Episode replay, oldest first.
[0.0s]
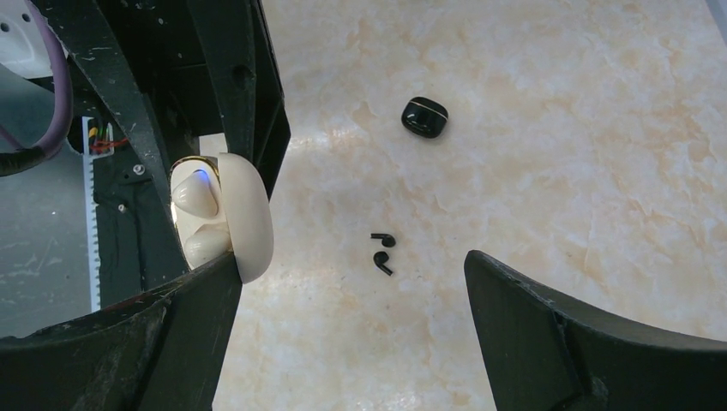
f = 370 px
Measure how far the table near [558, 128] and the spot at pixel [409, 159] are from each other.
18.7 centimeters
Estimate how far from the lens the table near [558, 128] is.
45.2 centimeters
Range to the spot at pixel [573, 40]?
47.4 centimeters
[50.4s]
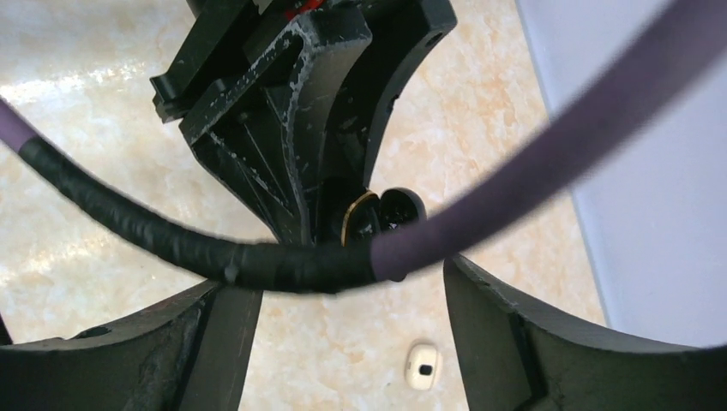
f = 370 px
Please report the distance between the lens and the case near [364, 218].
15.5 centimeters
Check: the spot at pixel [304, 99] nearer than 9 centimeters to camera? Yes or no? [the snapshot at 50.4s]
No
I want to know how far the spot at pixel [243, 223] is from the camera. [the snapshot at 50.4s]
39.2 centimeters
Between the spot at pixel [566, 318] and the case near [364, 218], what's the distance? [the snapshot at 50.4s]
8.8 centimeters
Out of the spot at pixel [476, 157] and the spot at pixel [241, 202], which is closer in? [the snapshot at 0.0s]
The spot at pixel [241, 202]
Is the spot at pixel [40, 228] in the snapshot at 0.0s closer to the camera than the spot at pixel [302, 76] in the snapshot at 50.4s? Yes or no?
No
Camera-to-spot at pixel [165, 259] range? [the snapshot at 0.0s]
45.6 centimeters
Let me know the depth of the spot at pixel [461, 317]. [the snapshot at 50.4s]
12.2 centimeters
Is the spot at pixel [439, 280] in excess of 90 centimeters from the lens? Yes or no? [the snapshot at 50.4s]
No
